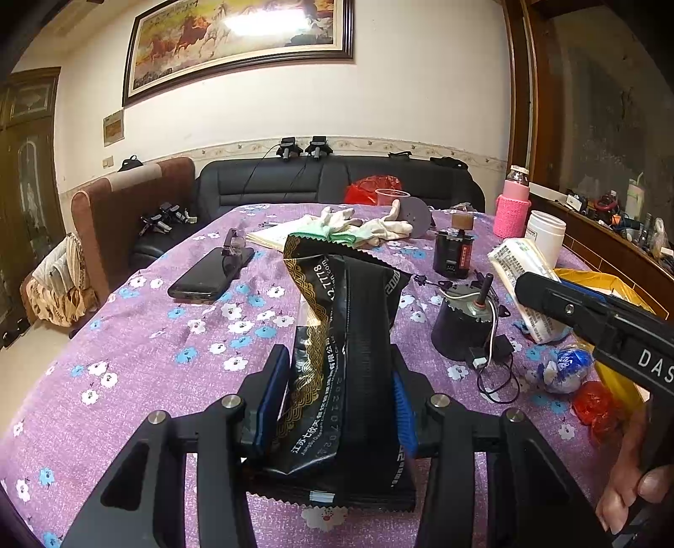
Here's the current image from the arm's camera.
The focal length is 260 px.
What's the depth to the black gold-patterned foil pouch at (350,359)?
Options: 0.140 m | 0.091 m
0.091 m
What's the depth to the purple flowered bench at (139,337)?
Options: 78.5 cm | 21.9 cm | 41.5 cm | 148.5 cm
21.9 cm
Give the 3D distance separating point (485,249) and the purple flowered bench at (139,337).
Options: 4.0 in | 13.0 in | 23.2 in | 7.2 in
23.2 in
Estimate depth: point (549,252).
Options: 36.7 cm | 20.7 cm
36.7 cm
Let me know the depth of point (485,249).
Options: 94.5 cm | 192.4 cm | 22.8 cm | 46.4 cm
46.4 cm
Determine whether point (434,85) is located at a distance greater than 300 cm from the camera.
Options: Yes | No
No
